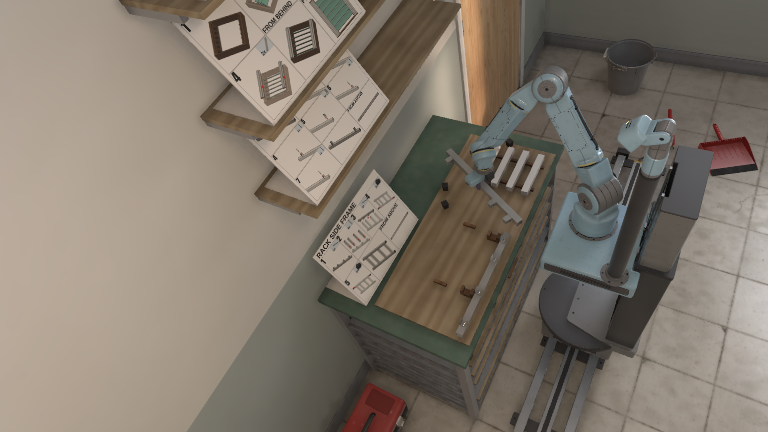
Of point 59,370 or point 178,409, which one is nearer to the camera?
point 59,370

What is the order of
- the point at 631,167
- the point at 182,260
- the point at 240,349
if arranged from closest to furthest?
the point at 182,260 < the point at 240,349 < the point at 631,167

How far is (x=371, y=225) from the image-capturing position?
1892 mm

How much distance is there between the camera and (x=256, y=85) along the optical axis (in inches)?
42.82

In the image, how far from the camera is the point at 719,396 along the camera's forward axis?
222.6 centimetres

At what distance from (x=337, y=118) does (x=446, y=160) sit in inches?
28.95

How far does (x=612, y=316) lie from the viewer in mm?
2137

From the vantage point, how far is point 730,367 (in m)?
2.282

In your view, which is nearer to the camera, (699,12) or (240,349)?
(240,349)

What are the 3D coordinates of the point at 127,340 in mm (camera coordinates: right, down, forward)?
(-619, 300, 1206)

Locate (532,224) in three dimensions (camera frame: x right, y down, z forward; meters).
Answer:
(0.647, 0.037, 2.177)

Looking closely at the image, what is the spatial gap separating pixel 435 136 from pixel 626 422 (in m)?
1.548

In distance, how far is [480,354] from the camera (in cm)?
202.7

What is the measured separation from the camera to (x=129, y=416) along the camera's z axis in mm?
1284

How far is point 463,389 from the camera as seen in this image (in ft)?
6.523

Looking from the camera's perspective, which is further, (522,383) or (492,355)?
(522,383)

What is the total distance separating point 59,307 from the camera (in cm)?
102.9

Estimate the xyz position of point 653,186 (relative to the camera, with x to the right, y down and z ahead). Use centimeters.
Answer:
(67.7, -7.4, 125.6)

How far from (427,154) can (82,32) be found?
1.525 meters

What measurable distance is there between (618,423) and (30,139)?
2414mm

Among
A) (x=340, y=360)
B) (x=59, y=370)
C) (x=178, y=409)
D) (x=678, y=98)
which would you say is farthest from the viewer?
(x=678, y=98)

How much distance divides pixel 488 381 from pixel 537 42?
249.6 cm

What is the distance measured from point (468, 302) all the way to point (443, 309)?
9.3 cm
